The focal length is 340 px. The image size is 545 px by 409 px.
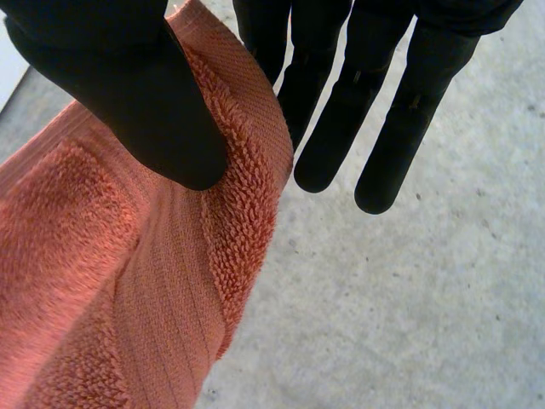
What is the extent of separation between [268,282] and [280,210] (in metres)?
0.143

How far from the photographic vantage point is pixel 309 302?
639mm

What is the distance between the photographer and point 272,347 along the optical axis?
0.639 metres

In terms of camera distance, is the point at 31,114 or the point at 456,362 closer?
the point at 456,362

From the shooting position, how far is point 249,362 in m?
0.643

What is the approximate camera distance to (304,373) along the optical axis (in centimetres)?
62.3

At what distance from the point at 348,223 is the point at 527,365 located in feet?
1.232

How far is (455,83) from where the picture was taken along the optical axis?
650 millimetres

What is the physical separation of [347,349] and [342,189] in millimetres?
300

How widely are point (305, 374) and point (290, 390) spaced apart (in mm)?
41

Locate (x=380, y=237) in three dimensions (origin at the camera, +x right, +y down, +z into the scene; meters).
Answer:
(0.209, 0.067, 0.634)

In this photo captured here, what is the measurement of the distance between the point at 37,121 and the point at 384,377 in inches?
37.23

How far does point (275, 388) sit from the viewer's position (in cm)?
62.8

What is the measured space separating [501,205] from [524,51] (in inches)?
11.96

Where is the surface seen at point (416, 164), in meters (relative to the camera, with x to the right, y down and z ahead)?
(0.283, -0.072, 0.643)

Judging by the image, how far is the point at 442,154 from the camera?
2.089ft

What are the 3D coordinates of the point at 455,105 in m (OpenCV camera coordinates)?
(0.360, -0.187, 0.645)

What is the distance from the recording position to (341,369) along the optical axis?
612mm

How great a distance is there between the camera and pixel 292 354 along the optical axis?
0.632 meters
